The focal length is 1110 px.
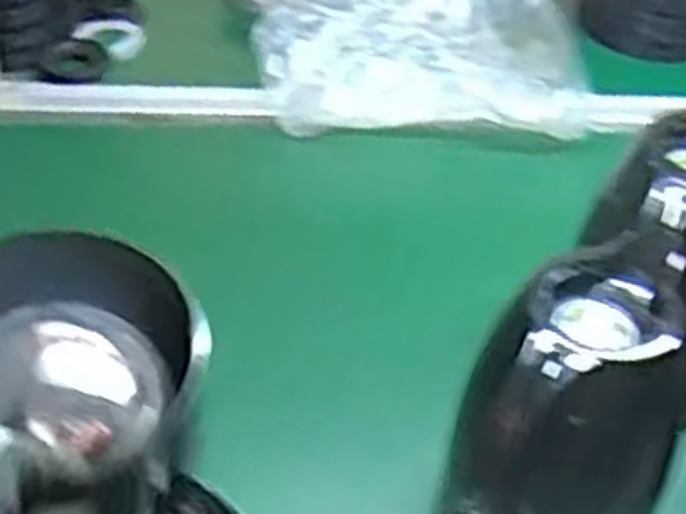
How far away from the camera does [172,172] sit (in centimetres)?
96.4

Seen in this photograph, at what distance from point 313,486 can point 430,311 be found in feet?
0.673

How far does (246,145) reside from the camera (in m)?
0.970

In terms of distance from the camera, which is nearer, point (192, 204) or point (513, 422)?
point (513, 422)

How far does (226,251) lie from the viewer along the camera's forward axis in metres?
1.001

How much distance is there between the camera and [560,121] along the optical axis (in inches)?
37.36

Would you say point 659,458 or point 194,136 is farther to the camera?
point 194,136

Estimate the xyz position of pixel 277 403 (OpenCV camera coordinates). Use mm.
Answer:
(-63, 139, 1048)

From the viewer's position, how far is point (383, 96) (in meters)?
0.966

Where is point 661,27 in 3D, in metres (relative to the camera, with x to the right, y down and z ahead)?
(0.310, -0.223, 1.078)

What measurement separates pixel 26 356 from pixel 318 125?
1.762 ft

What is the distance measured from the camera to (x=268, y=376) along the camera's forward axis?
104.2cm

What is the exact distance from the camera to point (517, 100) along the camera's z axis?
0.956 metres

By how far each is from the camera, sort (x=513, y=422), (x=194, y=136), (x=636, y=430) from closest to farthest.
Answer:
(x=513, y=422), (x=636, y=430), (x=194, y=136)

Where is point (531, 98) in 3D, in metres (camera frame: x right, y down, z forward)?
(0.163, -0.137, 0.958)

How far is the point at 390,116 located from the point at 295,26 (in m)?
0.114

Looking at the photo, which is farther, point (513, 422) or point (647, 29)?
point (647, 29)

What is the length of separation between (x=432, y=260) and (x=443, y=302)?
0.133ft

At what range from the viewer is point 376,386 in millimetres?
1042

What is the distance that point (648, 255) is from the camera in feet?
1.907

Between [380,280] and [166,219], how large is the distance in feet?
0.660

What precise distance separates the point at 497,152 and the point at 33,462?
2.116 feet

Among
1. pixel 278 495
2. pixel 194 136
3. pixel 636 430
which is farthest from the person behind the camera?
pixel 278 495
